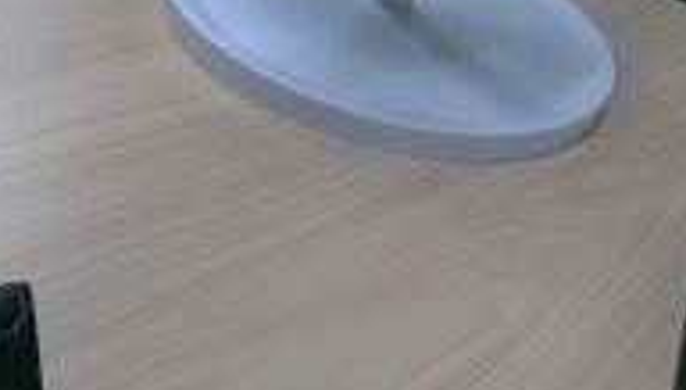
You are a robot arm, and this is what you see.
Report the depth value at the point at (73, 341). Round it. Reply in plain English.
19 centimetres.
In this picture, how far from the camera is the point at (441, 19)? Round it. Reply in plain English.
Its depth is about 36 centimetres.
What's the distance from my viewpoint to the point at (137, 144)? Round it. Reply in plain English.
26 centimetres.
